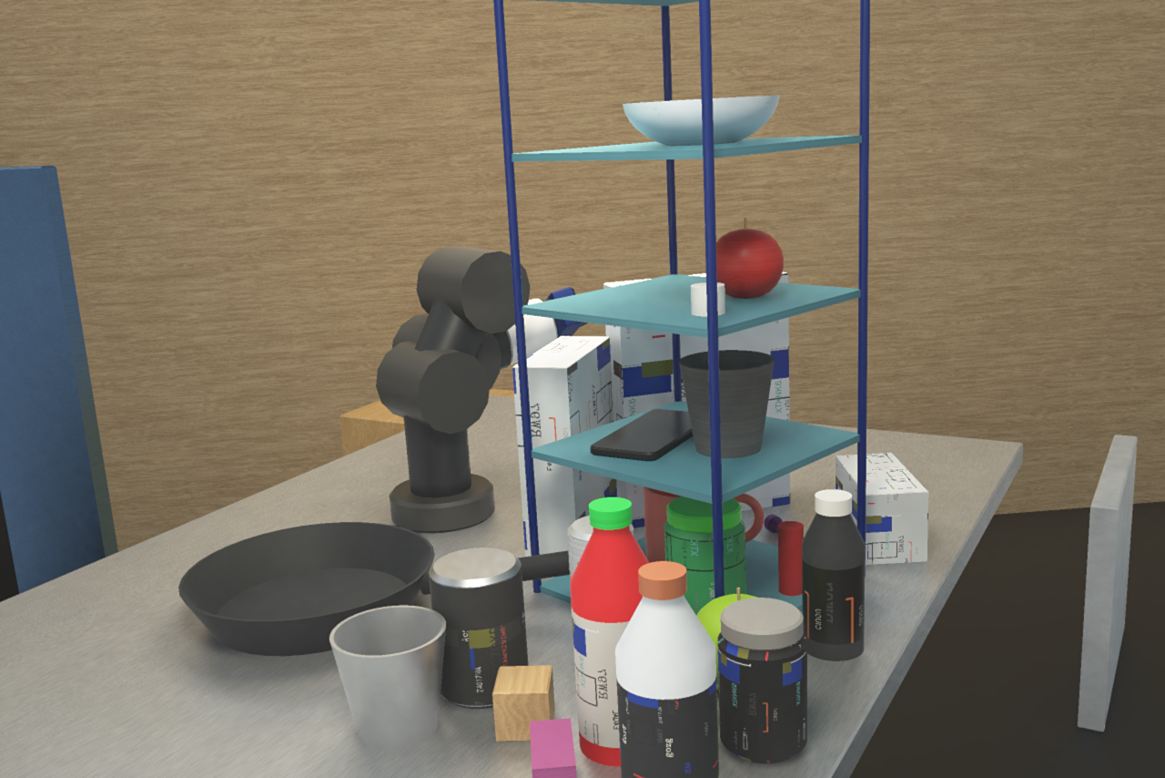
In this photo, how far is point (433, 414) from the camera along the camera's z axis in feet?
4.067

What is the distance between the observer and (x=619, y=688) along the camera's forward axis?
2.313 ft

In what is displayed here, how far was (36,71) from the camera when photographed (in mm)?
3132

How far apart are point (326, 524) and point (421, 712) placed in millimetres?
397

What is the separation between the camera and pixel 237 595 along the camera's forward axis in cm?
112.1

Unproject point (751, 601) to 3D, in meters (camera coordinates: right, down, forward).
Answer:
(0.123, 0.155, 0.814)

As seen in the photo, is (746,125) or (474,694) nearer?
(474,694)

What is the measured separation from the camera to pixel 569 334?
1395 mm

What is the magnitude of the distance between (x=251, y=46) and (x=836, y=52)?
1689mm

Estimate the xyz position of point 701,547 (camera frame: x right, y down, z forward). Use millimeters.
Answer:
(104, 139, 979)

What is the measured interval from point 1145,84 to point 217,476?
10.063ft

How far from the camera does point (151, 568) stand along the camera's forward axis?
3.988 ft

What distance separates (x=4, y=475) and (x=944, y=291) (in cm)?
265.6

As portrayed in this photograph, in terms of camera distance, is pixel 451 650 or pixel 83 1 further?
pixel 83 1

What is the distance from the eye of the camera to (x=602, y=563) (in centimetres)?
77.5

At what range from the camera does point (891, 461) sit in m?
1.201
